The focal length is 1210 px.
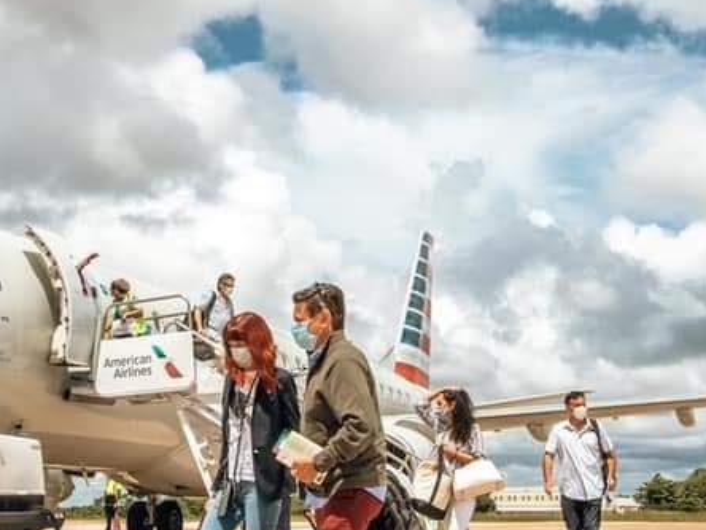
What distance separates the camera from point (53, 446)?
1654cm

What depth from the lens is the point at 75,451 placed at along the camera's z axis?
17.1 metres

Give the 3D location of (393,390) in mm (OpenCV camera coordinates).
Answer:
(928, 2939, 28228)

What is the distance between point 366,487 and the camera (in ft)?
16.9

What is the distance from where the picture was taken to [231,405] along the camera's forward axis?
19.9 ft

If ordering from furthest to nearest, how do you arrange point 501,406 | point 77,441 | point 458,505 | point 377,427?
point 501,406, point 77,441, point 458,505, point 377,427

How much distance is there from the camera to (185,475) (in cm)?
2075

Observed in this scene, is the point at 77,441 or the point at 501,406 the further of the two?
the point at 501,406

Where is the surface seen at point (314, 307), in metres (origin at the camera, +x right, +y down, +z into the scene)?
(-0.18, 0.20, 5.61)

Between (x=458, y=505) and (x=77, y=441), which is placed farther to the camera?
(x=77, y=441)

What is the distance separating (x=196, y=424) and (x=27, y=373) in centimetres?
319

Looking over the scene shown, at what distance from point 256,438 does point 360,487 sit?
2.77 ft

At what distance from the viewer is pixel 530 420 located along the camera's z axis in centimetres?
2732

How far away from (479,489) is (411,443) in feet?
39.5

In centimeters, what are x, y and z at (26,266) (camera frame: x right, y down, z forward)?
(-421, 2, 1524)

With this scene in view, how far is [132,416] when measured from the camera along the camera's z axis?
57.8 ft

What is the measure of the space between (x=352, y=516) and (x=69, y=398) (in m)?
11.1

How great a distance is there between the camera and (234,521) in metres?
6.07

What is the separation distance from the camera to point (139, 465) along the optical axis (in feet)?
64.1

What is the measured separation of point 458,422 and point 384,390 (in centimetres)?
1854

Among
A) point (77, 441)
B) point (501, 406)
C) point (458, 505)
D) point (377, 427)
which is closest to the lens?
point (377, 427)

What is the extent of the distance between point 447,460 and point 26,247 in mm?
8541

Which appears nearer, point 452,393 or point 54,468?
point 452,393
